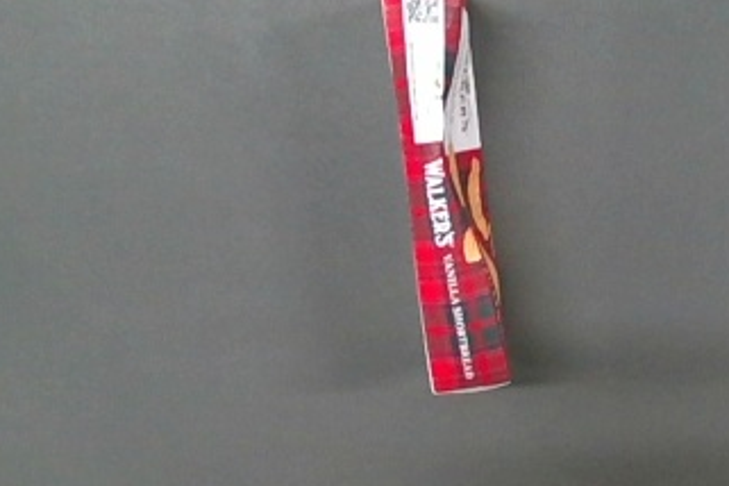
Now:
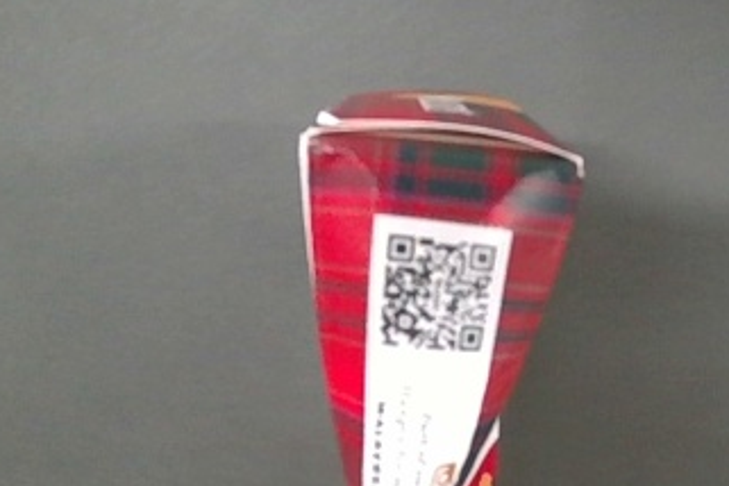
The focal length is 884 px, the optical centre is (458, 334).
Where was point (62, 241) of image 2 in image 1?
[316, 47]
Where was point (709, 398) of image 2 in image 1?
[711, 115]
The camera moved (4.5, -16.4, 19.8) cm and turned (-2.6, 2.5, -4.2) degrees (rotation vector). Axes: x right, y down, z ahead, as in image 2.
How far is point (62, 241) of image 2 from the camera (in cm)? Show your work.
Same point in image 1: (316, 47)
Lens distortion: small
Corrected for the turn = (316, 47) rotated by (2.6, -2.5, 4.2) degrees = (297, -12)
Disparity in y = -12 - 241 = -253 px
Pixels from centre = -12 - 334 = -346 px
Depth = (focal length · move down - pixels from centre · move ahead) / disparity = (884 · (-16.4) - (-346) · 19.8) / (-253) = (-14497.6 - (-6850.8)) / (-253) = -7646.8 / (-253) = 30.2 cm
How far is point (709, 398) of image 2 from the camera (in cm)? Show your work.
Same point in image 1: (711, 115)
Lens distortion: small
Corrected for the turn = (711, 115) rotated by (2.6, -2.5, 4.2) degrees = (689, 93)
Disparity in y = 93 - 398 = -305 px
Pixels from centre = 93 - 334 = -241 px
Depth = (focal length · move down - pixels from centre · move ahead) / disparity = (884 · (-16.4) - (-241) · 19.8) / (-305) = (-14497.6 - (-4771.8)) / (-305) = -9725.8 / (-305) = 31.9 cm
